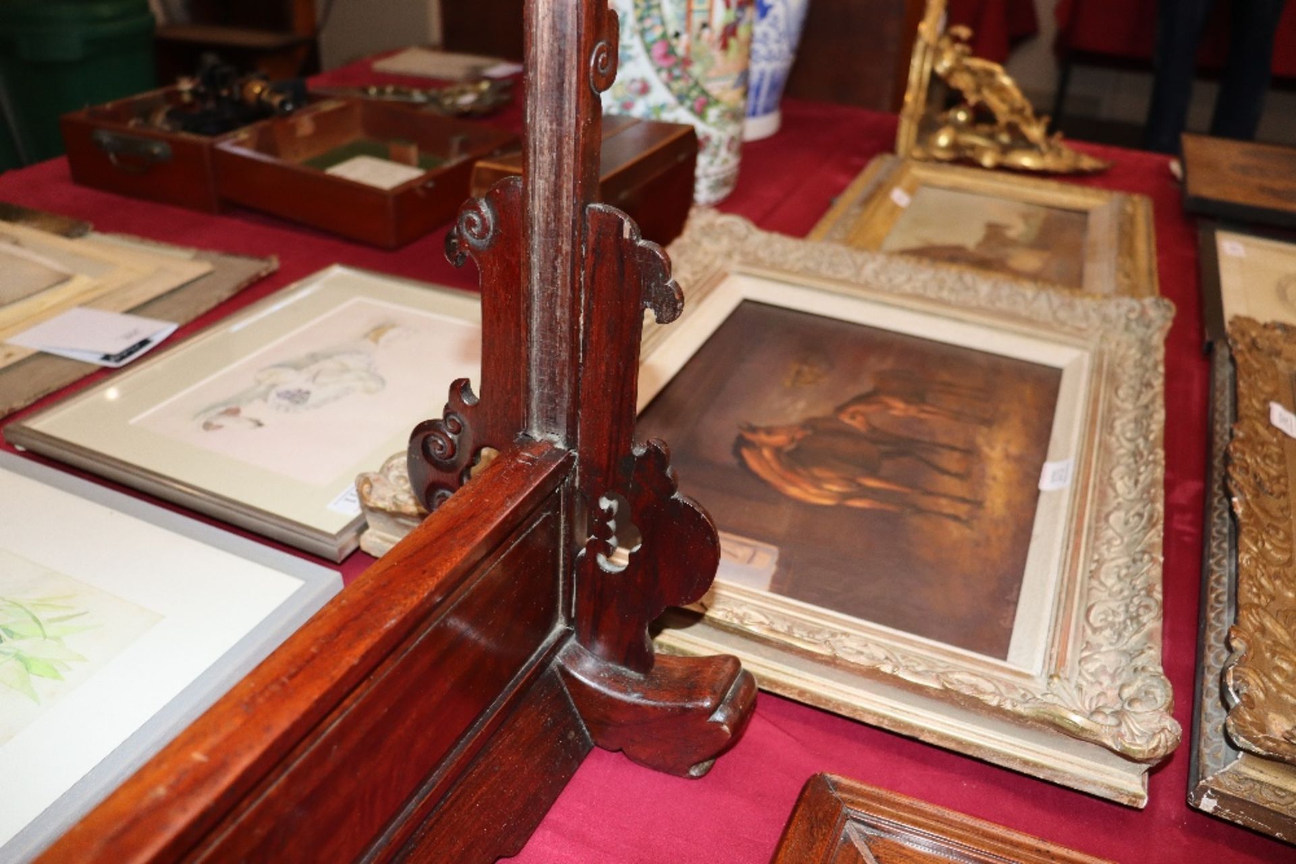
(1) Give me the direct distance from the white paper tag @ 95,336 to the wooden screen base foot @ 661,706. Use feet.
Solution: 2.5 feet
(2) Estimate the distance that separates the surface at 656,98 and the framed print leaning on table @ 924,498. Use feet.
Solution: 2.5 feet
(3) Okay, the wooden screen base foot versus the framed print leaning on table @ 924,498: which one's closer to the camera?
Solution: the wooden screen base foot
